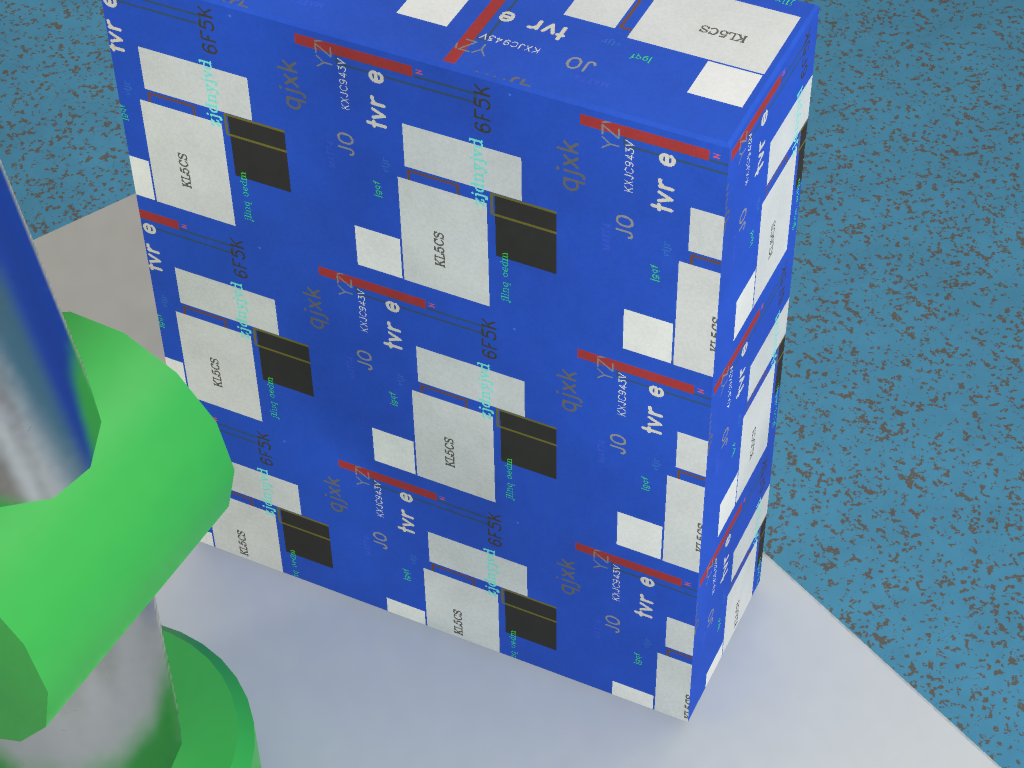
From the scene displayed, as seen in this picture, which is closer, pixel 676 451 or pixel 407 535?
pixel 676 451

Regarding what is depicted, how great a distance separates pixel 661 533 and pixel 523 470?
3.9 centimetres

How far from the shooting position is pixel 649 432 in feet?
1.729

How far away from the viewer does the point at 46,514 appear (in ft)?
1.519

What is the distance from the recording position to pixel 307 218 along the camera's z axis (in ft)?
1.740

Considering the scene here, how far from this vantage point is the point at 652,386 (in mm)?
516

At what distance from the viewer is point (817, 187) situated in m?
1.748

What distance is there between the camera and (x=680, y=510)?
0.541 m

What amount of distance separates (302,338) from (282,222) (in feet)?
0.128

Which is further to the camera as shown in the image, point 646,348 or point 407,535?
point 407,535

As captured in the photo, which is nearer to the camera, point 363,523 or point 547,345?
point 547,345

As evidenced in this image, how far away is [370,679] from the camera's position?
613mm

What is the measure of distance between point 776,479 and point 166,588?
0.934 meters

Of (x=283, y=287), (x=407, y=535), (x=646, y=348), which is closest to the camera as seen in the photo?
(x=646, y=348)

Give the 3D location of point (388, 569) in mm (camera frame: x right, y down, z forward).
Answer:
(-35, 52, 615)

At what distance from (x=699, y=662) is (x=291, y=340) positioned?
141 millimetres

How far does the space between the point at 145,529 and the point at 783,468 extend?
1087 millimetres

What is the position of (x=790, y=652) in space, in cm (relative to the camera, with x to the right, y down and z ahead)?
(7.9, 7.6, 61.7)

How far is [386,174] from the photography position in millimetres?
508

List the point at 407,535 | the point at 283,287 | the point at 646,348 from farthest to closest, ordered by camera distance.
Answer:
the point at 407,535
the point at 283,287
the point at 646,348

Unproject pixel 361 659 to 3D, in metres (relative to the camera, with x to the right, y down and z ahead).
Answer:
(-0.043, 0.078, 0.618)

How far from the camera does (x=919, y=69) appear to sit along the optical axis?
185.6cm

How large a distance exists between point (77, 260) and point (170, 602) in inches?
6.17
